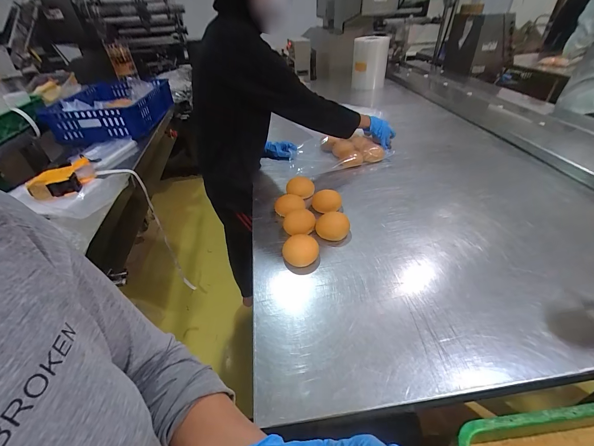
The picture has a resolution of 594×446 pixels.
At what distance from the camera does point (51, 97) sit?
54.73 inches

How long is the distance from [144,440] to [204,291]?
1.655 meters

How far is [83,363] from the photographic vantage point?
7.08 inches

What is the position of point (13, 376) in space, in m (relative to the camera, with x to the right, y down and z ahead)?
(-0.147, 0.080, 0.144)

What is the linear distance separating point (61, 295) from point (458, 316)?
0.601 m

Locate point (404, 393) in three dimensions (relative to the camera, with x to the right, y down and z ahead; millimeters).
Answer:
(171, 271, 440)

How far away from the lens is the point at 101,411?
175 millimetres

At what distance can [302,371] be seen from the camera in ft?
1.566

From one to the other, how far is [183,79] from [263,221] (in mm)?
1597

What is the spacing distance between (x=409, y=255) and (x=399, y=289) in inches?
4.21

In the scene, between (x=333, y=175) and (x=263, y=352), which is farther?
(x=333, y=175)

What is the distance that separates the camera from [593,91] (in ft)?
3.985

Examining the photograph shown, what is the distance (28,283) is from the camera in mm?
169

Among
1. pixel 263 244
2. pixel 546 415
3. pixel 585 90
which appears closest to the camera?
pixel 546 415

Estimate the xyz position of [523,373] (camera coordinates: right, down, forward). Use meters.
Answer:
(0.371, 0.246, 0.455)

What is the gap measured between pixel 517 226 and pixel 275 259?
0.665m

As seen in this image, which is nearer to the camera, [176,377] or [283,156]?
[176,377]

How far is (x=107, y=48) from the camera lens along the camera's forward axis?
5.539 ft

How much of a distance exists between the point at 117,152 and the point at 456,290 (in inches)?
54.36

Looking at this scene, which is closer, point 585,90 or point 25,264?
point 25,264

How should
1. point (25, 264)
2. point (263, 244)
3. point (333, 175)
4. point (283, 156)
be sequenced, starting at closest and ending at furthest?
1. point (25, 264)
2. point (263, 244)
3. point (333, 175)
4. point (283, 156)

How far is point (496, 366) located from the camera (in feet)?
1.526

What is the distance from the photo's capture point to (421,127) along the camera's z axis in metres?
1.348
